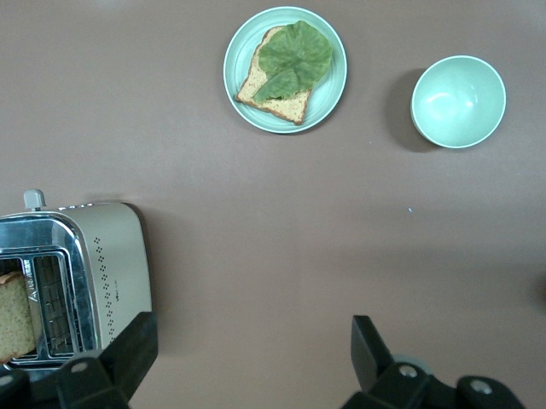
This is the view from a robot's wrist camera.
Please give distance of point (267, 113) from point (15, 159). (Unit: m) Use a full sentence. From point (267, 113) to point (15, 159) it is 0.469 meters.
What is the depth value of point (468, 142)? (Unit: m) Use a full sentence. The camera is separated from point (468, 142) by 0.509 meters.
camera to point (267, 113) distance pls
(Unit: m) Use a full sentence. Judging by eye, point (267, 113) is 0.552 meters from the camera.
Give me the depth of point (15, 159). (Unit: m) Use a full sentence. The camera sees point (15, 159) at a depth of 0.599 meters.
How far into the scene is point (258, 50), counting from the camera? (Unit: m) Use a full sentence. Point (258, 50) lies at roughly 0.528 meters from the camera.
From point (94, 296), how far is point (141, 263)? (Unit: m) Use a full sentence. The actual distance between point (94, 296) and point (141, 263) is close to 0.128 meters.
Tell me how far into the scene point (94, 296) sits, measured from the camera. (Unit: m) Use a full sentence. The camera is separated from point (94, 296) by 0.434 meters.
